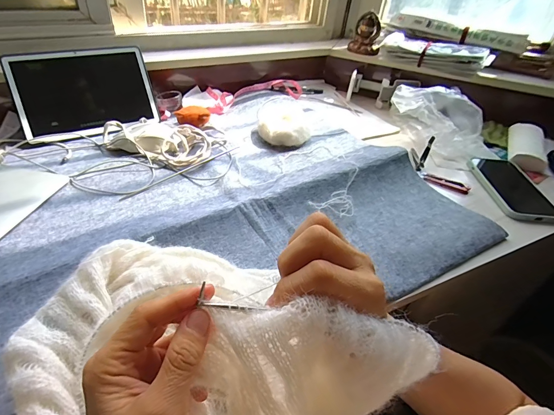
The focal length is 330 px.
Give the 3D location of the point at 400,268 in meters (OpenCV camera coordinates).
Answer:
(0.147, 0.074, 0.413)

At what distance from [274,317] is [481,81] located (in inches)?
32.05

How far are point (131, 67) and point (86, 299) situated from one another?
52.2cm

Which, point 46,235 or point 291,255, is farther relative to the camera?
point 46,235

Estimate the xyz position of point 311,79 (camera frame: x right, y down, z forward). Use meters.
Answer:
(0.092, -0.355, 0.925)

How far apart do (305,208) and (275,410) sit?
0.31 meters

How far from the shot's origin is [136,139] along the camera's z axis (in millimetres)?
540

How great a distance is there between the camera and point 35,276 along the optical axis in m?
0.33

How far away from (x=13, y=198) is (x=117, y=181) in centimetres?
13.8

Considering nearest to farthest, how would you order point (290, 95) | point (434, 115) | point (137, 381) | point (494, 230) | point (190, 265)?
point (137, 381), point (190, 265), point (494, 230), point (434, 115), point (290, 95)

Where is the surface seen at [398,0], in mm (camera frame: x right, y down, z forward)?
(307, -530, 872)

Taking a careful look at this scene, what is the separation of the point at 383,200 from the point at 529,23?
67.5cm

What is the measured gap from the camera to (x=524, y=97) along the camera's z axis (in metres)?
0.81

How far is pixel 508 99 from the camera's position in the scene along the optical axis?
0.85 meters

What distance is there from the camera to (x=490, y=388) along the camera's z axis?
0.32m

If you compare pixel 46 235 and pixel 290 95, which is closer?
pixel 46 235

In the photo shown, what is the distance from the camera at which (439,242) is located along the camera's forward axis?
0.45m

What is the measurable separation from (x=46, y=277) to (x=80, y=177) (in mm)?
196

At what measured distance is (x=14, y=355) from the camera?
8.99 inches

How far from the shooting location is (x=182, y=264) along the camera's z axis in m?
0.30

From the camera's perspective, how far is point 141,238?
385 millimetres

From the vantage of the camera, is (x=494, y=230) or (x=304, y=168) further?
(x=304, y=168)

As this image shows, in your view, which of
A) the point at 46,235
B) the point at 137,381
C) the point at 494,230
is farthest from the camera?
the point at 494,230
